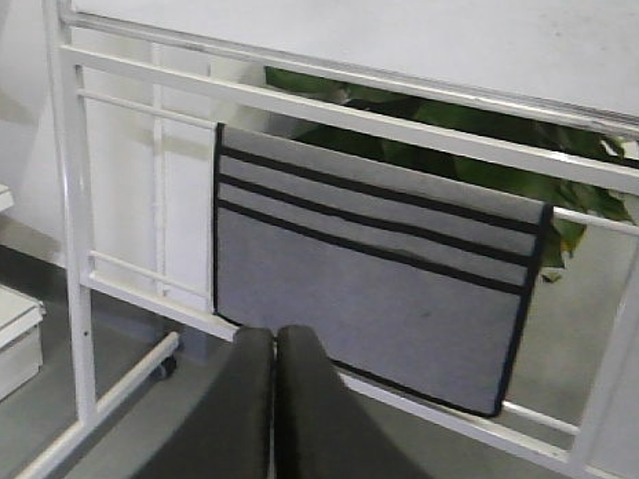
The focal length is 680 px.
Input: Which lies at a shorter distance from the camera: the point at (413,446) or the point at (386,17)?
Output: point at (386,17)
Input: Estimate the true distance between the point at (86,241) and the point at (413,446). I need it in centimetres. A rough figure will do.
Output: 74
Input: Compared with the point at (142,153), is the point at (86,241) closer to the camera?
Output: yes
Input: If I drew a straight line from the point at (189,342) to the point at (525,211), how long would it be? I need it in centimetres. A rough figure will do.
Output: 94
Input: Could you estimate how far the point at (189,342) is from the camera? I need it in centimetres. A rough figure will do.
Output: 146
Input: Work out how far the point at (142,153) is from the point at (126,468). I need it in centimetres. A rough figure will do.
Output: 57
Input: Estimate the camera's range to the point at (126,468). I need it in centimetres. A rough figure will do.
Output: 118
